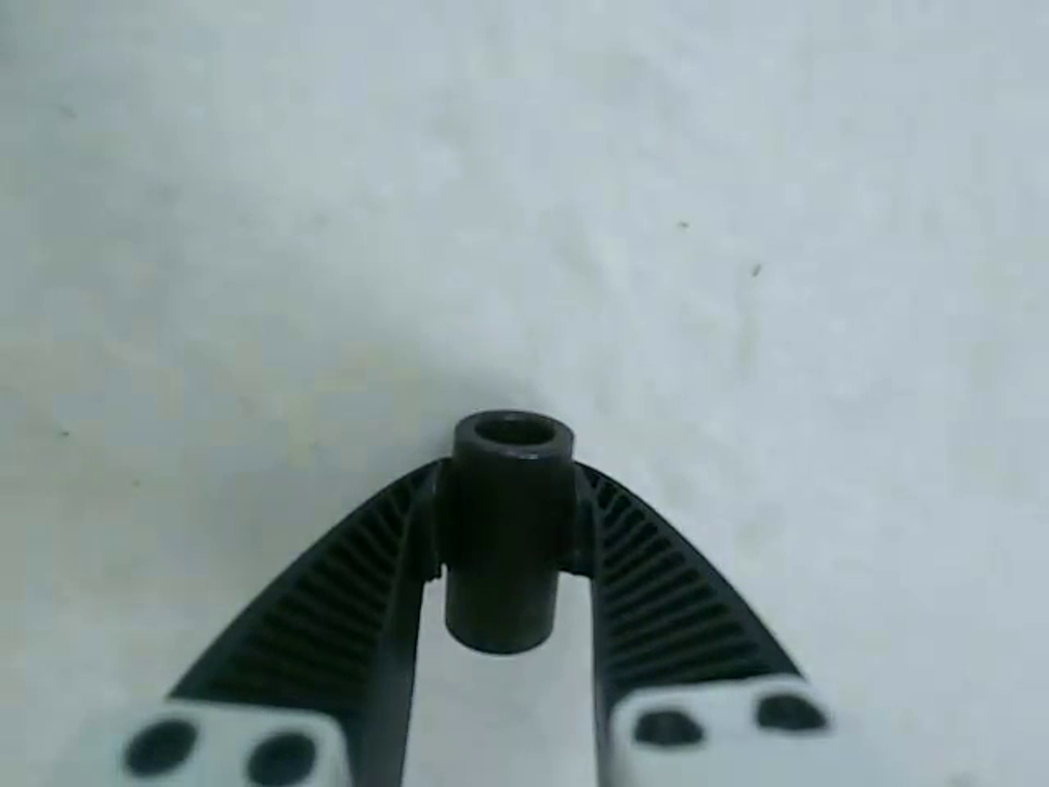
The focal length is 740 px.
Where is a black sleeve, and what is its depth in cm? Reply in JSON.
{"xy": [508, 550], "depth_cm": 11.9}
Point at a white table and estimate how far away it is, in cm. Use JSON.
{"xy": [787, 197], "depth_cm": 12.0}
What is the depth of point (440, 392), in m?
0.13
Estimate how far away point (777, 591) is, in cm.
14.2
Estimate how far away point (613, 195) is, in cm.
12.0
